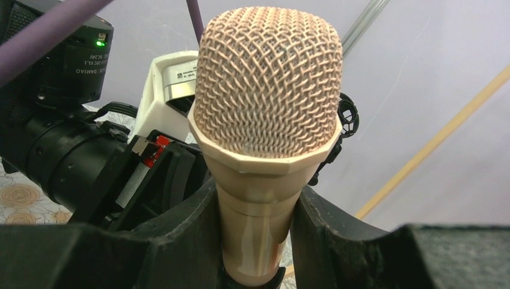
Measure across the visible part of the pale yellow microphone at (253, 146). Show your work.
Real size ≈ 3.9 cm
Opposite edges: (199, 146), (331, 147)
Size in the image = √((331 − 199)² + (147 − 146)²) = 132 px
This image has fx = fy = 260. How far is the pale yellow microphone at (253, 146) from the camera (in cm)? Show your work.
Depth = focal length × real size ÷ size in the image = 260 × 3.9 ÷ 132 = 7.7 cm
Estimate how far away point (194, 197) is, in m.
0.105
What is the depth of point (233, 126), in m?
0.071
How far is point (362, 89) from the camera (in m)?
0.749
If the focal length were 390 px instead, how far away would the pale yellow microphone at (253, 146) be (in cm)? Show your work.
Depth = focal length × real size ÷ size in the image = 390 × 3.9 ÷ 132 = 11.5 cm
